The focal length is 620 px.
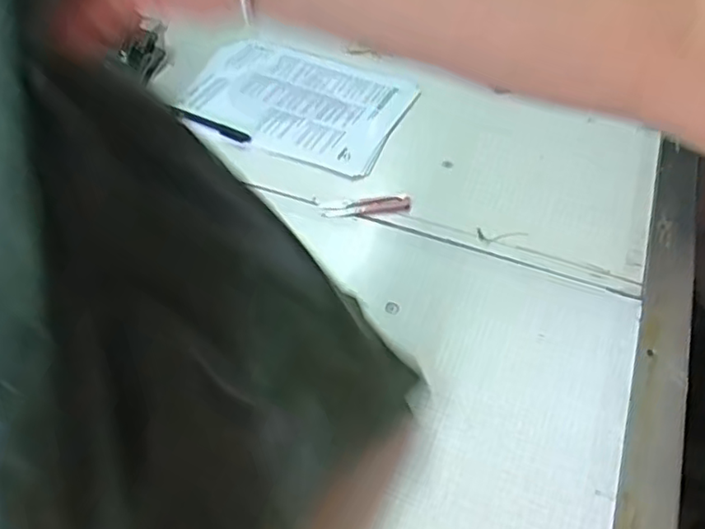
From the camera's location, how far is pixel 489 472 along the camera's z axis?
1.723ft

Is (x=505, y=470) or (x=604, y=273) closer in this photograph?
(x=505, y=470)

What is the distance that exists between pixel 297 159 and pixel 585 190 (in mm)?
347

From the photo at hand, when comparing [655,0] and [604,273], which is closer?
[655,0]

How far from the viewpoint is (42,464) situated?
0.27 metres

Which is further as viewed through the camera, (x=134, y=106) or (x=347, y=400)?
(x=347, y=400)

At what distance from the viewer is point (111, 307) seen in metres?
0.34

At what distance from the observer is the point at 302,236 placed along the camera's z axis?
672 mm

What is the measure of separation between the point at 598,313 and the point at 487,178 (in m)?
0.22

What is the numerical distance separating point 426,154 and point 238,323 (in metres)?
0.45

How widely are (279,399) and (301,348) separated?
36 millimetres

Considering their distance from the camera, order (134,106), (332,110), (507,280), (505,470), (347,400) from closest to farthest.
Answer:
(134,106) → (347,400) → (505,470) → (507,280) → (332,110)

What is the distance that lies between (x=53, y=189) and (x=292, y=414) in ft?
0.65

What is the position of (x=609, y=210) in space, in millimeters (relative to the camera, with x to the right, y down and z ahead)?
(303, -64, 728)

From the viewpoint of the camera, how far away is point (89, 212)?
0.33 m

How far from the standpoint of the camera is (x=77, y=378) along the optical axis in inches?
11.80

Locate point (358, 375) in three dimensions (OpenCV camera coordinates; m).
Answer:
(0.005, 0.080, 0.450)

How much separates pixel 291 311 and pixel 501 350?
273 millimetres

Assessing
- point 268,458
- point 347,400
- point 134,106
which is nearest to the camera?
point 134,106

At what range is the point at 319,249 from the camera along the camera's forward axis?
661 millimetres

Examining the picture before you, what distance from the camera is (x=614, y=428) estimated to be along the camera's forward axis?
55.1 cm

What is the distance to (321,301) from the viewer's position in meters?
0.42

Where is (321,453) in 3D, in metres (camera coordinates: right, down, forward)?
(-0.021, 0.129, 0.424)
